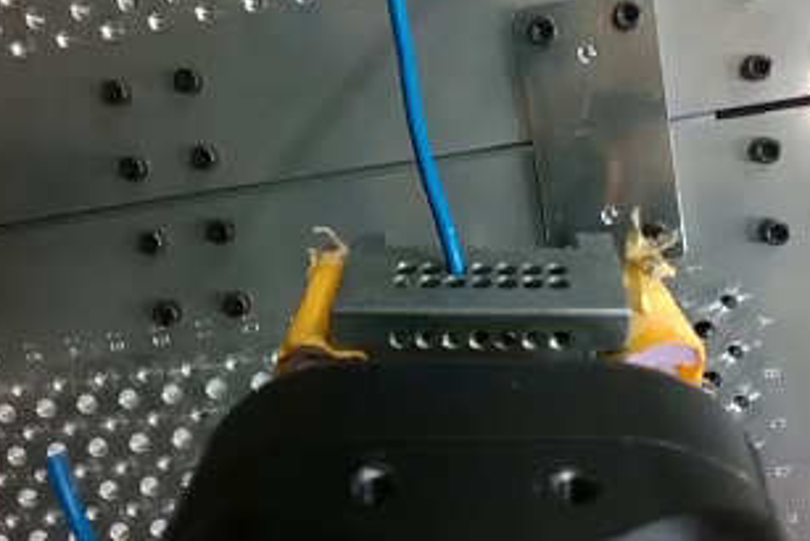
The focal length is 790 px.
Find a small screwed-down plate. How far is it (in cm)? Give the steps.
Location: (587, 38)
Opposite edges: (535, 136), (666, 120)
Size in the image = √((666 − 535)² + (136 − 120)²) = 132 px
Real size ≈ 4.8 cm
Distance from the camera = focal length × real size / size in the image = 790 × 4.8 / 132 = 28.7 cm
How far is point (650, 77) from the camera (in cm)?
28.7
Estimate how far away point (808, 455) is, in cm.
30.5
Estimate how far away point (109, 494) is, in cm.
35.0
